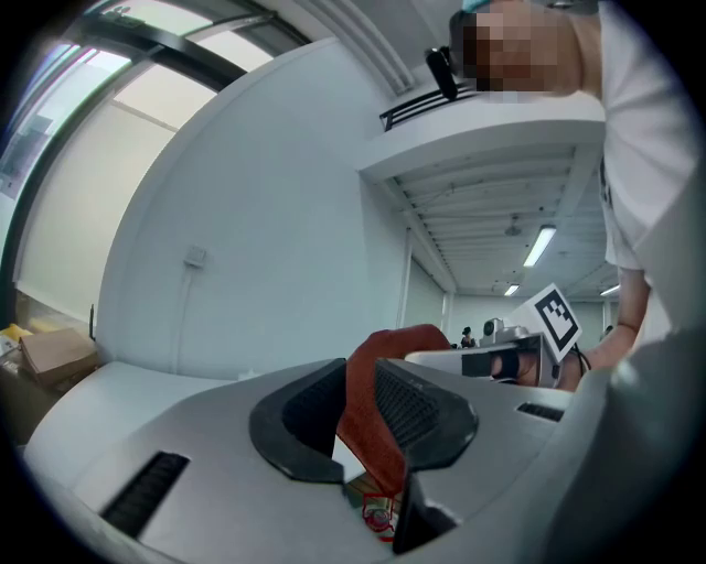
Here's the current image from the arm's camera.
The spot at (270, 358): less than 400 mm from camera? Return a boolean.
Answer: False
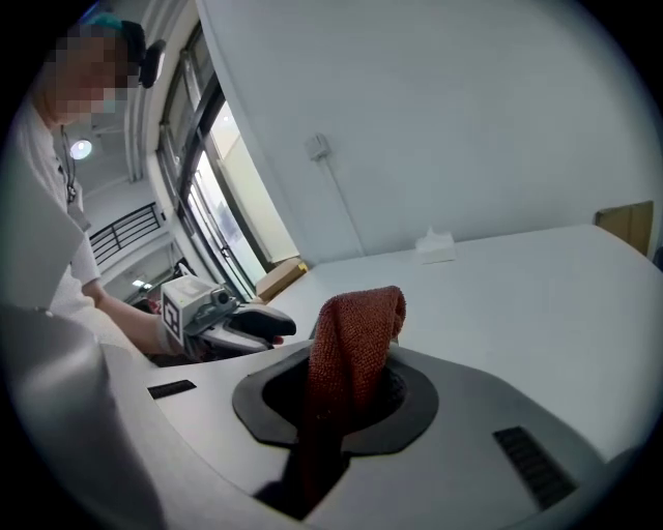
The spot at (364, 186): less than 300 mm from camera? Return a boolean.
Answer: False
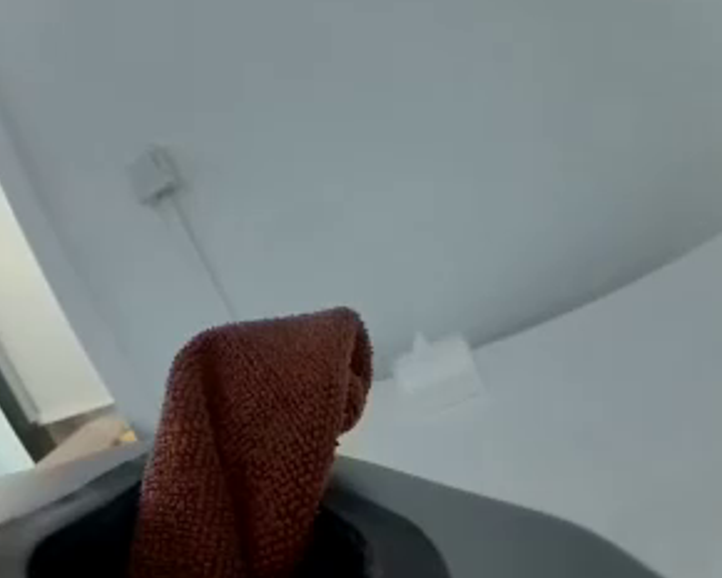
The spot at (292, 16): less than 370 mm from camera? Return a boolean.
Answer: False
